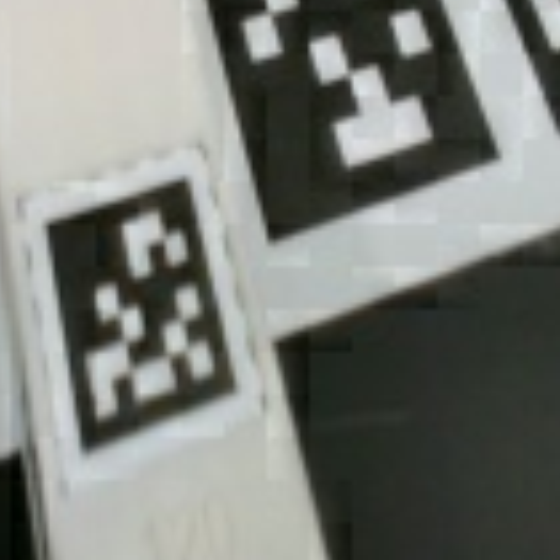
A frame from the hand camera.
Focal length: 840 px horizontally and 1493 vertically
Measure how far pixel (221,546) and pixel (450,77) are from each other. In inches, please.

Close to 4 in.

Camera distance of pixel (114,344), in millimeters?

103 mm from the camera.

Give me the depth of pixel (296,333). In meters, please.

The camera is 0.15 m from pixel (296,333).

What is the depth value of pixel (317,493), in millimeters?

Around 136 mm.

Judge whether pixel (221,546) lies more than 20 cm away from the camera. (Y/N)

N

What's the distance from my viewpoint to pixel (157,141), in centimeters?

It's roughly 11 cm from the lens.

